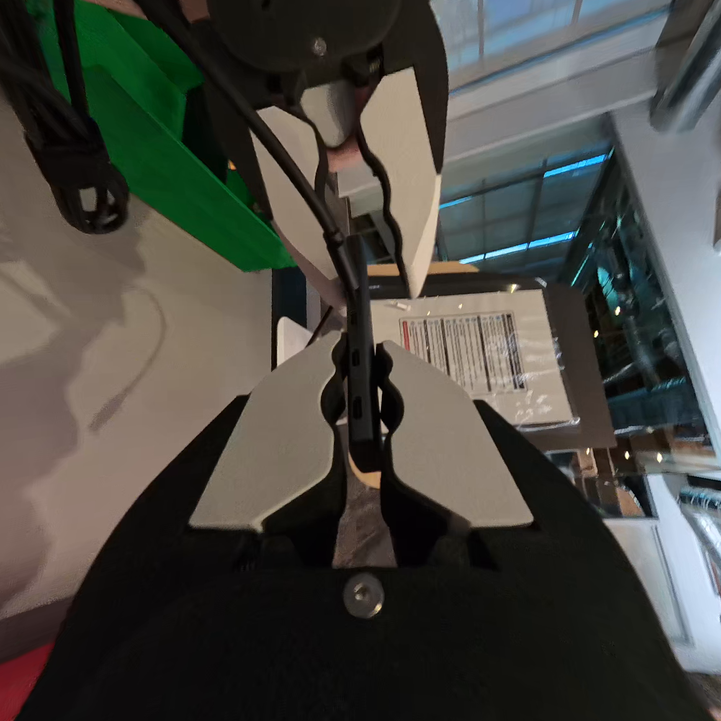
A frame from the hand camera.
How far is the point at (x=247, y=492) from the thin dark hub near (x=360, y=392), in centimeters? 4.8
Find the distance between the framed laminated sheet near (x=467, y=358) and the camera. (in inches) 19.8
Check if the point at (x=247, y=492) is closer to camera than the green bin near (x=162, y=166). yes
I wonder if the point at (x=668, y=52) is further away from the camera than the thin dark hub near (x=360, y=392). yes
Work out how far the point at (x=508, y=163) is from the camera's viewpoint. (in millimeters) 3223
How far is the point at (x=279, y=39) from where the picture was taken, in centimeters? 12.8
